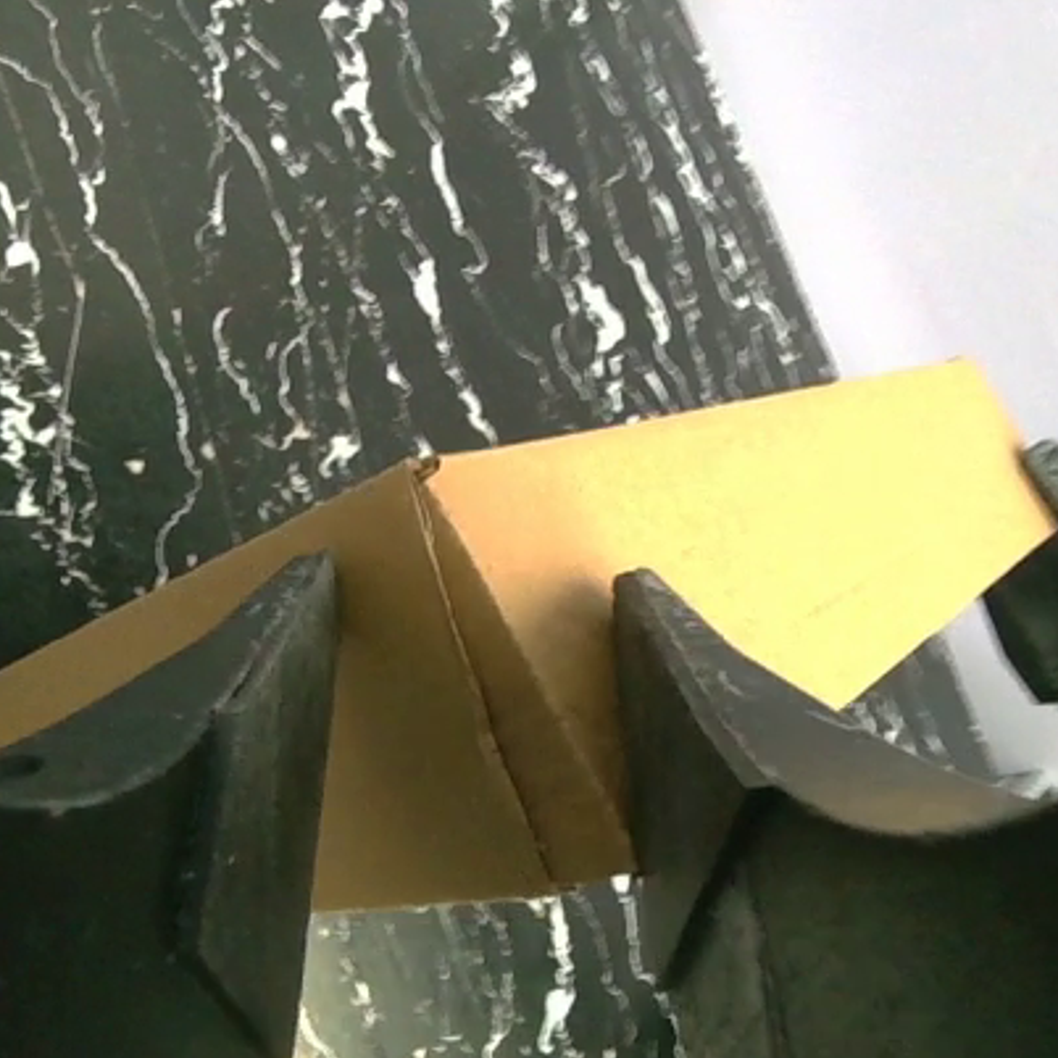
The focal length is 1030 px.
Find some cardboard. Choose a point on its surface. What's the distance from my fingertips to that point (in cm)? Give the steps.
Where the fingertips would meet: pixel (482, 593), depth: about 14.9 cm
Cardboard: pixel (827, 522), depth: about 20.8 cm
Ahead = object depth - fingertip depth = 20.8 - 14.9 = 5.9 cm
Right of the fingertips: about 6.9 cm
Down from the fingertips: about -0.7 cm
Total distance = sqrt(ahead^2 + right^2 + down^2) = sqrt(5.9^2 + 6.9^2 + (-0.7)^2) = 9.1 cm
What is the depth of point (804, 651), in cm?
17.8
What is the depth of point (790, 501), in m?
0.202
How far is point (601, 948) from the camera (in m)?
0.377
